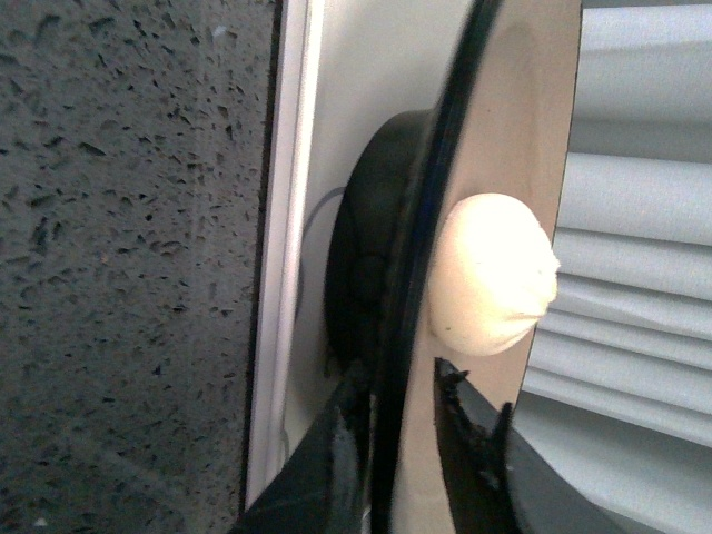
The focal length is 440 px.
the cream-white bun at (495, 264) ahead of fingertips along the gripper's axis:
45 millimetres
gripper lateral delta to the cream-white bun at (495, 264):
35 millimetres to the right
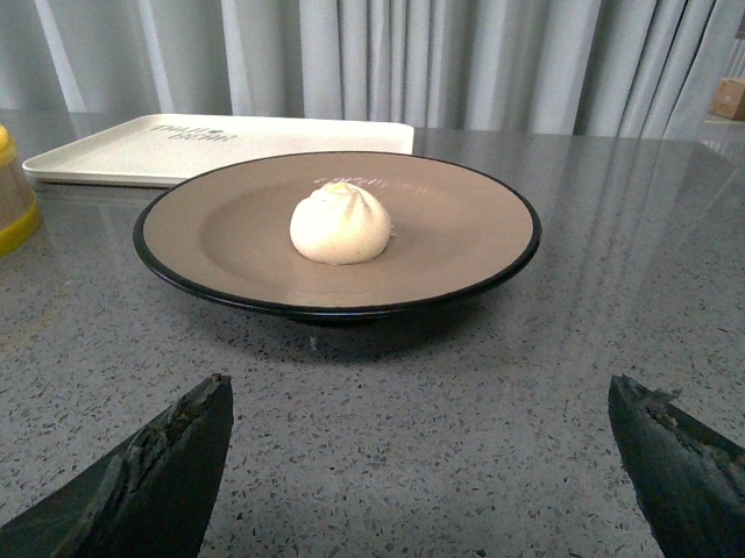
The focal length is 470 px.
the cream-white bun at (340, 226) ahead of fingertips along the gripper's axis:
154 millimetres
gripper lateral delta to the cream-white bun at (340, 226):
26 millimetres to the left
